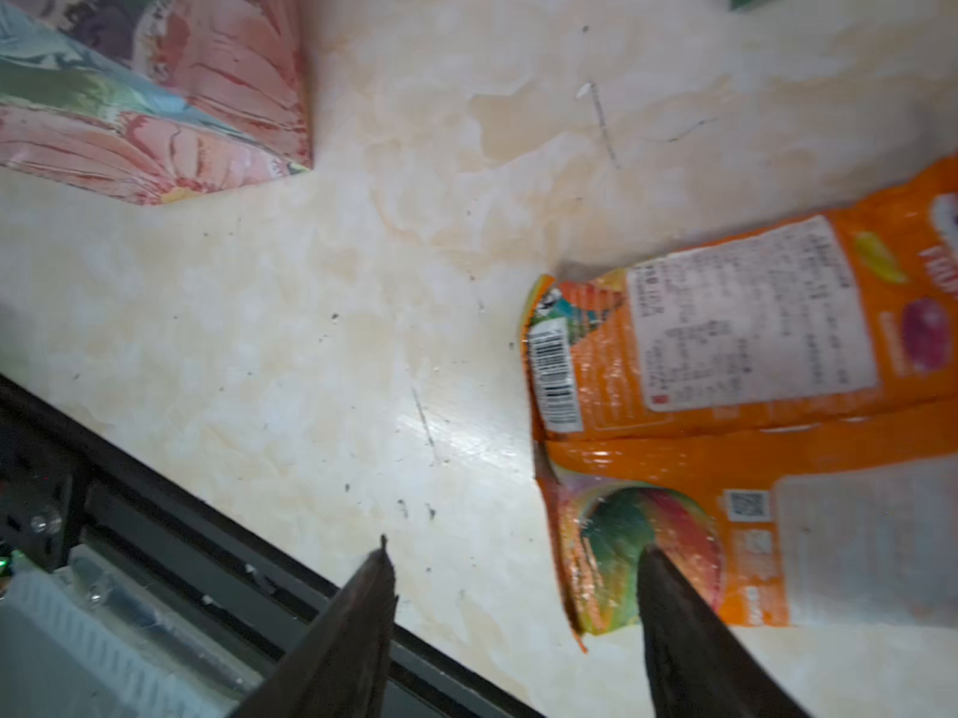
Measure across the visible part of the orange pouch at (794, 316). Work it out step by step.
Physical span ≈ 5.5 cm
Endpoints: (766, 229), (827, 418)
Apparent span = sqrt((827 - 766)^2 + (418 - 229)^2) = 199 px
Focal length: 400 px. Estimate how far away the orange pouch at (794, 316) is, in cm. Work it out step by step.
Distance = focal length * physical span / apparent span = 400 * 5.5 / 199 = 11.1 cm
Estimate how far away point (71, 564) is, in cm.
24.6
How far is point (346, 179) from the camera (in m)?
0.191
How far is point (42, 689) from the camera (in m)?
0.263
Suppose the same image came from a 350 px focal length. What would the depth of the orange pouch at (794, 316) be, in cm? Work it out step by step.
Distance = focal length * physical span / apparent span = 350 * 5.5 / 199 = 9.7 cm
